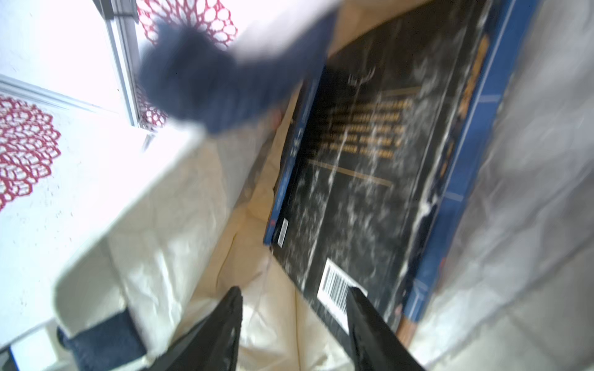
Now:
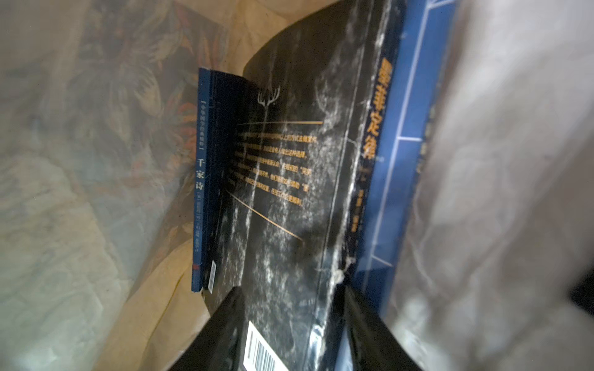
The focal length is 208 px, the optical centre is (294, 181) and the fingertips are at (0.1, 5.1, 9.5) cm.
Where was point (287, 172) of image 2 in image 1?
[379, 133]
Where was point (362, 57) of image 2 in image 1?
[463, 36]
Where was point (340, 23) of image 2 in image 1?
[443, 13]
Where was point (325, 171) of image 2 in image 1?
[420, 127]
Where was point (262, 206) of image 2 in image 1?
[349, 164]
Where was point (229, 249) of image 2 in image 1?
[307, 205]
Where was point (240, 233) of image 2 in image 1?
[321, 190]
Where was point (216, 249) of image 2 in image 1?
[289, 209]
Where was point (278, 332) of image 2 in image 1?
[358, 262]
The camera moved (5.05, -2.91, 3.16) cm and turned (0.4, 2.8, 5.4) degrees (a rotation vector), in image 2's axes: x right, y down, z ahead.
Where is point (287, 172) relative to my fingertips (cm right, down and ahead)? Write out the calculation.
Match in image 1: (379, 133)
Lens distortion: small
Without the rotation = (379, 133) rotated by (-0.4, -2.8, -5.4) degrees = (363, 128)
Disparity in x = 363 - 287 = 76 px
Pixels from centre = 363 - 294 = 69 px
Depth = (focal length × move right - pixels from centre × move ahead) / disparity = (208 × 5.05 - 69 × 3.16) / 76 = (1050.4 - 218.04) / 76 = 832.36 / 76 = 11.0 cm
Right of the camera = (x - centre x) × depth / focal length = (287 - 294) × 11.0 / 208 = -0.4 cm
Down from the camera = (y - centre y) × depth / focal length = (172 - 181) × 11.0 / 208 = -0.5 cm
From the fingertips = (right, down, depth) - fingertips = (-0.4, -0.5, 11.0) - (0.1, 5.1, 9.5) = (-0.5, -5.6, 1.5) cm
Is that point where the fingertips would close? no
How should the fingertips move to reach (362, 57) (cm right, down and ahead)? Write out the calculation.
Match in image 1: (463, 36)
Lens distortion: small
Without the rotation = (463, 36) rotated by (-0.4, -2.8, -5.4) degrees = (432, 29)
Disparity in x = 432 - 362 = 70 px
Pixels from centre = 432 - 294 = 138 px
Depth = (focal length × move right - pixels from centre × move ahead) / disparity = (208 × 5.05 - 138 × 3.16) / 70 = (1050.4 - 436.08) / 70 = 614.32 / 70 = 8.8 cm
Right of the camera ≈ 2.9 cm
Down from the camera ≈ -4.9 cm
From the fingertips = (right, down, depth) - fingertips = (2.9, -4.9, 8.8) - (0.1, 5.1, 9.5) = (2.8, -10.0, -0.7) cm
Is that point where the fingertips would close? no
